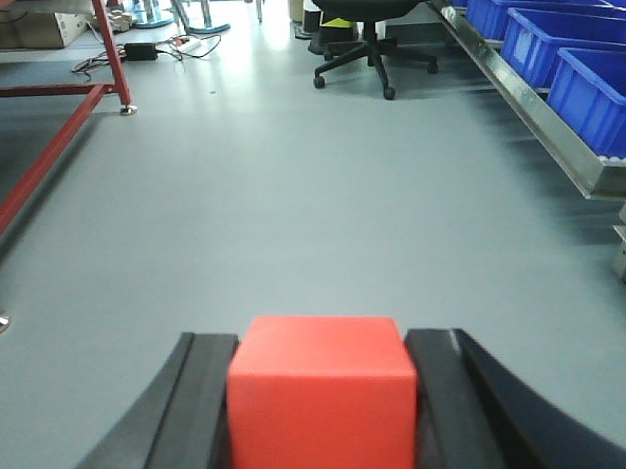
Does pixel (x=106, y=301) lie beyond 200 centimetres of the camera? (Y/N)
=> N
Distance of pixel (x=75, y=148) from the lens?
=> About 222.8 centimetres from the camera.
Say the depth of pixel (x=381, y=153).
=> I'd estimate 206.8 centimetres.
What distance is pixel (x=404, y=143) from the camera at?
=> It's about 212.5 centimetres away.
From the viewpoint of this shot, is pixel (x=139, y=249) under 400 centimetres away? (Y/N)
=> Y
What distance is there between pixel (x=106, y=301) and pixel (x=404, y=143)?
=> Estimated: 127.9 centimetres.
